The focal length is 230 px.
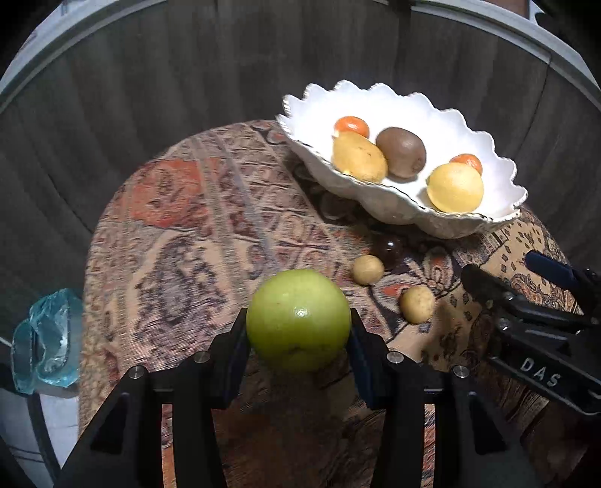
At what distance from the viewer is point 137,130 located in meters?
0.298

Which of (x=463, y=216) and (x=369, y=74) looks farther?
(x=369, y=74)

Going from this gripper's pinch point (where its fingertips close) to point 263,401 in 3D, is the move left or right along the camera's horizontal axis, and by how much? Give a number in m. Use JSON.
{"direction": "left", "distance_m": 0.021}

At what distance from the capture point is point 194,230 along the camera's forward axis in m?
0.191

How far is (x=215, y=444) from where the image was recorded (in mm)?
43

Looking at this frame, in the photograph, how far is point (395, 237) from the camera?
16.4 centimetres

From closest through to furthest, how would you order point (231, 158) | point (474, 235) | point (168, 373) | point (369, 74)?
1. point (168, 373)
2. point (474, 235)
3. point (231, 158)
4. point (369, 74)

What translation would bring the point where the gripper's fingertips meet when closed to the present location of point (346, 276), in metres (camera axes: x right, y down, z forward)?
(0.036, -0.019, 0.037)

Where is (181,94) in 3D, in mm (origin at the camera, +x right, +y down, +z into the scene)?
(-206, -284, 298)

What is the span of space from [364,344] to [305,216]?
13.8 cm

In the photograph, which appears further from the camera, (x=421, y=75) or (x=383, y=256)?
(x=421, y=75)

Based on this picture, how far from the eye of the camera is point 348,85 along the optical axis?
0.264 metres

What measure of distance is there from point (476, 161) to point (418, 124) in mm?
117

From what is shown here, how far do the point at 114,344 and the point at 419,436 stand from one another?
197mm

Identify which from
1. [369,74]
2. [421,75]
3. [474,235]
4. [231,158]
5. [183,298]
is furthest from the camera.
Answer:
[369,74]

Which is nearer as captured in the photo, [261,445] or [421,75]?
[261,445]

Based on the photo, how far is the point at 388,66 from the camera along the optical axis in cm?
42.5

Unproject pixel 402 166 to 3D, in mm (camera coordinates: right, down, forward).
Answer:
(104, -88, 201)

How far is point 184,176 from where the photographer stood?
0.239m

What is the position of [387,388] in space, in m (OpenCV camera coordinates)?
(0.030, 0.044, 0.063)

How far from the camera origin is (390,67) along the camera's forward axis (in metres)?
0.427

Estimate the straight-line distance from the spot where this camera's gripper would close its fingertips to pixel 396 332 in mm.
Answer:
71

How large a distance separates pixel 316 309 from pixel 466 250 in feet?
0.610

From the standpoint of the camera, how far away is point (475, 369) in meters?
0.119

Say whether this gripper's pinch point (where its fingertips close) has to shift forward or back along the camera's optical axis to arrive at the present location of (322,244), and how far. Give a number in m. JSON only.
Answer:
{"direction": "forward", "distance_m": 0.054}

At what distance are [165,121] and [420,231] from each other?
0.439 metres

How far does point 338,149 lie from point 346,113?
11.6cm
